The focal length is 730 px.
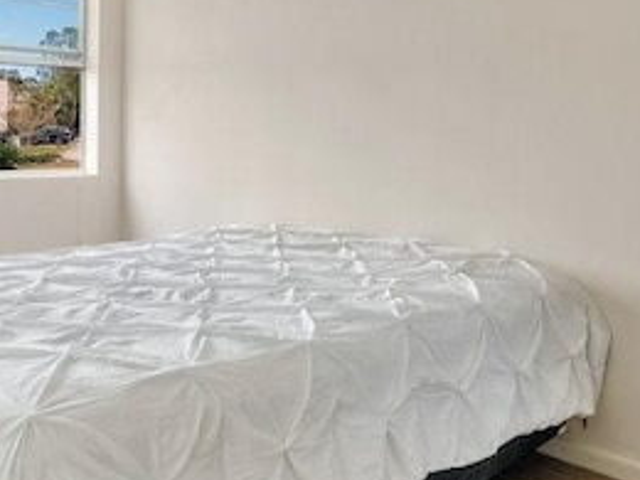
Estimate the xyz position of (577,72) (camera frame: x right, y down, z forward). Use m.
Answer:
(0.87, -0.59, 2.66)

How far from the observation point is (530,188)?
2.82 metres

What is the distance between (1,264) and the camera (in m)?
2.41

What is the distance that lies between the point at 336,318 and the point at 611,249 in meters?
1.16

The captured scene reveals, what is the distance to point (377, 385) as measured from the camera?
6.05 feet

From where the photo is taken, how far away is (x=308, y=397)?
5.50 feet

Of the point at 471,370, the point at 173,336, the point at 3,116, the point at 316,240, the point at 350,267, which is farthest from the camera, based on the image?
the point at 3,116

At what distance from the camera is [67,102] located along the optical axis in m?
4.41

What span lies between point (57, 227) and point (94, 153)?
54 centimetres

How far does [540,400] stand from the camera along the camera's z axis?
2.41 meters

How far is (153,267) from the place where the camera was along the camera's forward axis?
2534 mm

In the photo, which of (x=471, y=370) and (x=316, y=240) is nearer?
(x=471, y=370)

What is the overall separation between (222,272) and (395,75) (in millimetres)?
1230

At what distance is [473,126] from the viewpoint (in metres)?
2.94

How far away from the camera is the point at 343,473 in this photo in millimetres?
1712

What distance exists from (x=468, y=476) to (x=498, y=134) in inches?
48.5

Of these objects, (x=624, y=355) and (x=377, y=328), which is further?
(x=624, y=355)

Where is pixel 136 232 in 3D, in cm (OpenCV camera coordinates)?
(-119, -5, 461)

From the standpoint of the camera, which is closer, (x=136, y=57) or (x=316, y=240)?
(x=316, y=240)

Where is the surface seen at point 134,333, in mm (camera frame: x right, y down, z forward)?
(-454, 223, 1761)

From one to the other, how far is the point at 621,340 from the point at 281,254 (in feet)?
3.80

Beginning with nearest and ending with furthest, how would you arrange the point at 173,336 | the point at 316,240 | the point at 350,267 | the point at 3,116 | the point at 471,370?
1. the point at 173,336
2. the point at 471,370
3. the point at 350,267
4. the point at 316,240
5. the point at 3,116

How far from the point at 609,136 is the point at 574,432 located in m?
1.03
